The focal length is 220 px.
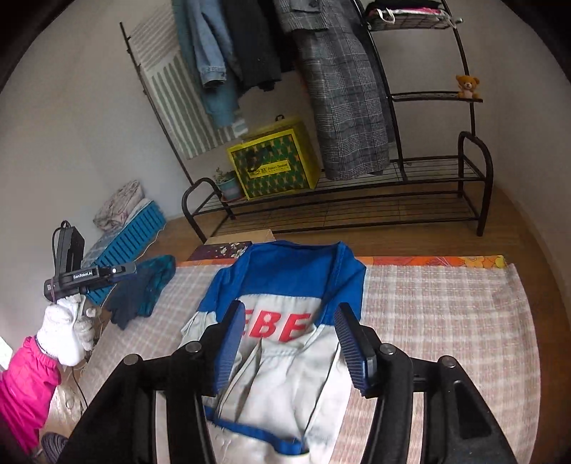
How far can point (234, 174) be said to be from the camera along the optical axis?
1.039 metres

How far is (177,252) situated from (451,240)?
165.8cm

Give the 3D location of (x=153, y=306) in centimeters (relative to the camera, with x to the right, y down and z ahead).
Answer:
(-38.1, 16.9, 52.2)

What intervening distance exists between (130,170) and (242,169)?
1.659 metres

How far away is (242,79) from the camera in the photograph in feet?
1.713

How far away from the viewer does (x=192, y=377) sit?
61 mm

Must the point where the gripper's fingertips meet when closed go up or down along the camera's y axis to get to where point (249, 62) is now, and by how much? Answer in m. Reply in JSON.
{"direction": "up", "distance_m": 0.552}

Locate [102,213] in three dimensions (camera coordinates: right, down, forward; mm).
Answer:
(-1862, -335, 1595)

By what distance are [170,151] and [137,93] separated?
0.625 metres

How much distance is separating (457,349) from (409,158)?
0.878 metres

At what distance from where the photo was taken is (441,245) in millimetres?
718

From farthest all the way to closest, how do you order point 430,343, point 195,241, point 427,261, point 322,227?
point 195,241 > point 322,227 > point 427,261 > point 430,343

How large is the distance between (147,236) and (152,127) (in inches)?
41.70

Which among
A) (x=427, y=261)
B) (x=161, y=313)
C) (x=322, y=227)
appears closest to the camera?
(x=427, y=261)

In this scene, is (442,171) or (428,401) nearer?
(428,401)

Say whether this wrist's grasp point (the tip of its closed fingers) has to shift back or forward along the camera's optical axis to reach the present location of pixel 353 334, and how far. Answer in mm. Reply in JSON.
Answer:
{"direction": "back", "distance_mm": 42}

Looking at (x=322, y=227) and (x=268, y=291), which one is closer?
(x=268, y=291)

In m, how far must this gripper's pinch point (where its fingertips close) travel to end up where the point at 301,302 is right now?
0.250

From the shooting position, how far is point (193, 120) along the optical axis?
0.848 meters

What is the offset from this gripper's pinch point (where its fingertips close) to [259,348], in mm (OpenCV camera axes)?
(-43, 117, 172)

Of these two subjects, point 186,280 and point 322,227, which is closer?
point 186,280

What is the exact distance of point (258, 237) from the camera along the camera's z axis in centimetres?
97.9

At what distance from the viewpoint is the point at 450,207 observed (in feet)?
2.688

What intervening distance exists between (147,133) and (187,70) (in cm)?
102.4

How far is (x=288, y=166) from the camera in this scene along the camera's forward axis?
2.666 feet

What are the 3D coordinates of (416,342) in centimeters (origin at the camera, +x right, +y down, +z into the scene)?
(18.8, 13.9, 25.7)

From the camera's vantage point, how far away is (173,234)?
5.714 ft
